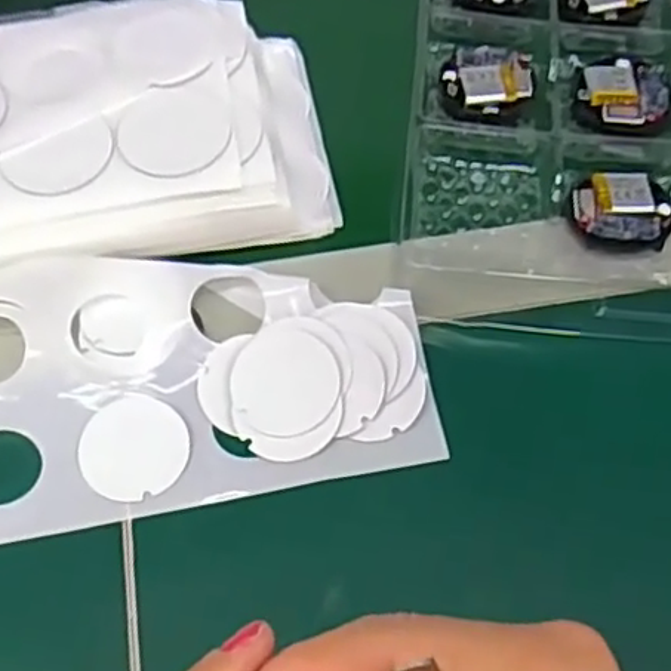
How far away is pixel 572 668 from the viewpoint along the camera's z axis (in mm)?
180

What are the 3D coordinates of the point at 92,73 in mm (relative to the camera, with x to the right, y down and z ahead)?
(-99, -105, 374)

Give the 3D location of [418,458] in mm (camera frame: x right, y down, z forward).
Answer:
(31, 46, 323)

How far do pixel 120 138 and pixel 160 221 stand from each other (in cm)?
3.7

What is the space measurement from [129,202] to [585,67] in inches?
8.42

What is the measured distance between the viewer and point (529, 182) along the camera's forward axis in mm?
380

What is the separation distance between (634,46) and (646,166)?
7.4cm

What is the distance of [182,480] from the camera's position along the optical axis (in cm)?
32.0

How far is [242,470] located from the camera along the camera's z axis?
32.0cm

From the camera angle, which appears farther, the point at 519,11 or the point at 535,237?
the point at 519,11

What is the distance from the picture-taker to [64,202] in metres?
0.347

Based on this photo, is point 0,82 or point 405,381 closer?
point 405,381

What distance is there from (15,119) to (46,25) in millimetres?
56

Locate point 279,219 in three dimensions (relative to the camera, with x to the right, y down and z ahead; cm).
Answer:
(-2.3, -4.5, 36.2)

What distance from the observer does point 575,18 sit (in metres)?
0.433

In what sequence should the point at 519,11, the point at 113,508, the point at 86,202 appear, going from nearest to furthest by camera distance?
the point at 113,508
the point at 86,202
the point at 519,11

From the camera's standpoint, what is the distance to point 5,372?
0.337m

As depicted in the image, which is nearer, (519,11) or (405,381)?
(405,381)

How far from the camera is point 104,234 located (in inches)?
13.73

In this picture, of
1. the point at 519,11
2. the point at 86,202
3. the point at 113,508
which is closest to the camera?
the point at 113,508

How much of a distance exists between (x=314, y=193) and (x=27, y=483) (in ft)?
0.559

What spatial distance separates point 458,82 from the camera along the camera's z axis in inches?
15.92
